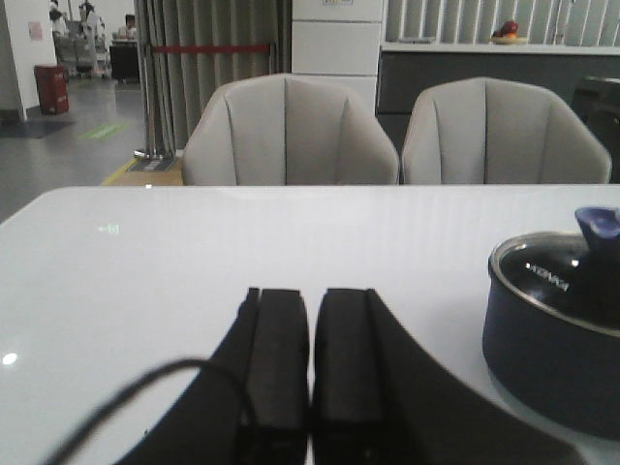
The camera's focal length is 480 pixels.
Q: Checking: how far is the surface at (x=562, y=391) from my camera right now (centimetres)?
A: 33.9
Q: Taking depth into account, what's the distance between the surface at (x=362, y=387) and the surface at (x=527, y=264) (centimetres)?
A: 39.2
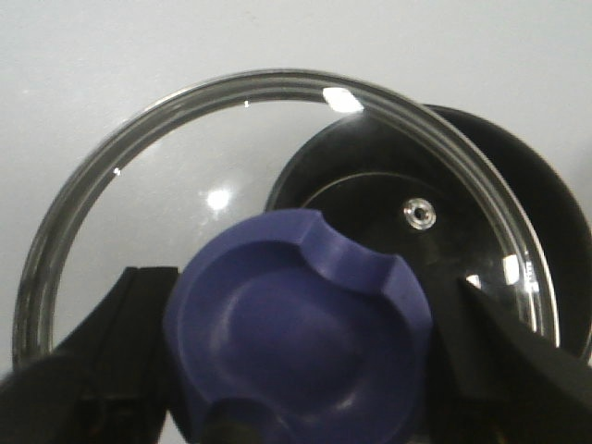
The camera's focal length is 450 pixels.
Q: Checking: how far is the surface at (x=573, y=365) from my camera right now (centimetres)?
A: 7.6
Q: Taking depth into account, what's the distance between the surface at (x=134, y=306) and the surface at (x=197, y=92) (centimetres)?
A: 9.4
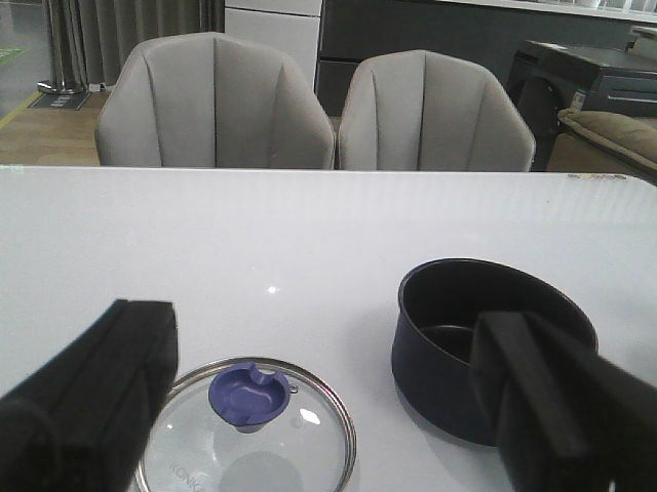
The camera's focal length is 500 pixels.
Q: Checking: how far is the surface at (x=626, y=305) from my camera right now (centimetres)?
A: 63.9
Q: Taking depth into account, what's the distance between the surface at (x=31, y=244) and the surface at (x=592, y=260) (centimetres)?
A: 74.7
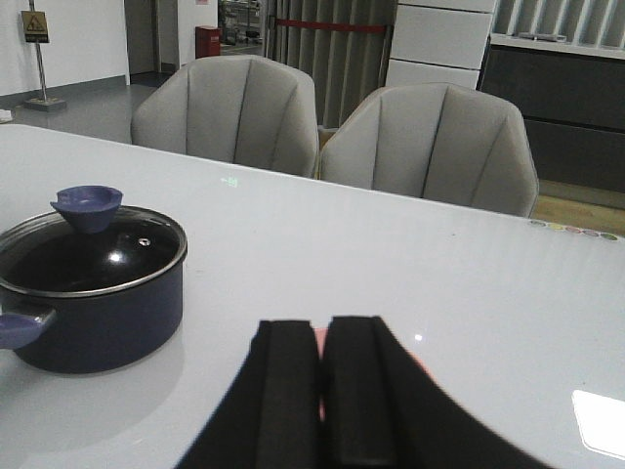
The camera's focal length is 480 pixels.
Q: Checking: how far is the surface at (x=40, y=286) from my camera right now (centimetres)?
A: 40.0
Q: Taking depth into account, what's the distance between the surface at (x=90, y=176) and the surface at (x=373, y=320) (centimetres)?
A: 84.7
